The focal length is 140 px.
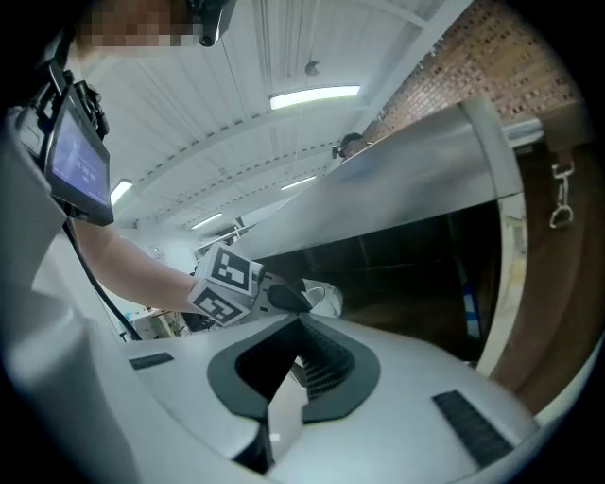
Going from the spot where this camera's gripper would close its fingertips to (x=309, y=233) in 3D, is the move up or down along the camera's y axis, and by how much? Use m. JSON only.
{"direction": "up", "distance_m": 0.063}

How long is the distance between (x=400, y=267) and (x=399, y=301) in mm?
213

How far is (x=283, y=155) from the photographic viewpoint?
2.876 metres

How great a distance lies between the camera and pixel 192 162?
1.811 m

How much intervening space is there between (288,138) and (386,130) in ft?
5.569

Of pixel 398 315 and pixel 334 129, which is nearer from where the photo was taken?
pixel 398 315

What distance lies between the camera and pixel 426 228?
390 millimetres

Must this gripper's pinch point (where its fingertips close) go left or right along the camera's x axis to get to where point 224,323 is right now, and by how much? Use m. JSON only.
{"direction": "left", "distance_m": 0.098}

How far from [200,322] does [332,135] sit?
4.426 m

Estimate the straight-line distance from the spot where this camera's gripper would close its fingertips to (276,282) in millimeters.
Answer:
150

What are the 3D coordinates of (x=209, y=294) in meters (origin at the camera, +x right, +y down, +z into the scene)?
(-0.102, 0.060, 0.135)

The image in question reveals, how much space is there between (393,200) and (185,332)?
10.873 ft

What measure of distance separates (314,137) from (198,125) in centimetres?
214.7

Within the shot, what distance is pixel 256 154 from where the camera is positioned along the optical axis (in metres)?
2.476

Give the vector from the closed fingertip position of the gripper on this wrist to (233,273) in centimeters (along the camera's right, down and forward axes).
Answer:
(-7.9, -1.1, 6.0)

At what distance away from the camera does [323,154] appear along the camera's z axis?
3.235m

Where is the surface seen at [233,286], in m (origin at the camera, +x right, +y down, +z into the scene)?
(-0.081, 0.055, 0.154)

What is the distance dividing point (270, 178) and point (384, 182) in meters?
3.870

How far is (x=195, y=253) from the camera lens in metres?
3.663

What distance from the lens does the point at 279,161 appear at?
116.83 inches

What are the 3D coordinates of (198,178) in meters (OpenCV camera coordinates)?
(-2.034, -1.218, 2.315)

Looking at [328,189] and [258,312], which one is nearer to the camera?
[328,189]

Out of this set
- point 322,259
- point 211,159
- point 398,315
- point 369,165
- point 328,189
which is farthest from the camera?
point 211,159

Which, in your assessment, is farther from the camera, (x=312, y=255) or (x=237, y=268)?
(x=312, y=255)

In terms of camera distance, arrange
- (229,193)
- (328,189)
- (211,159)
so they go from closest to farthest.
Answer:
(328,189) → (211,159) → (229,193)

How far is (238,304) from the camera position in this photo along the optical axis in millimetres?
145

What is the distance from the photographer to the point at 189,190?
2510 mm
